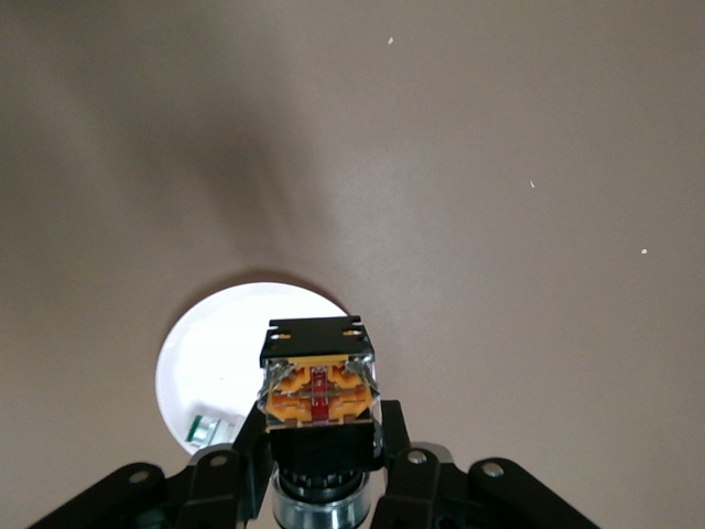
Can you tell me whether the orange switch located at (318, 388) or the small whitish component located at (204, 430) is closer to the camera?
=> The orange switch.
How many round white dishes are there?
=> Just one
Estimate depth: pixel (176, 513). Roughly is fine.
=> 102 mm.
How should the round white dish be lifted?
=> By its rim, kept level
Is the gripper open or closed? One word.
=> Closed
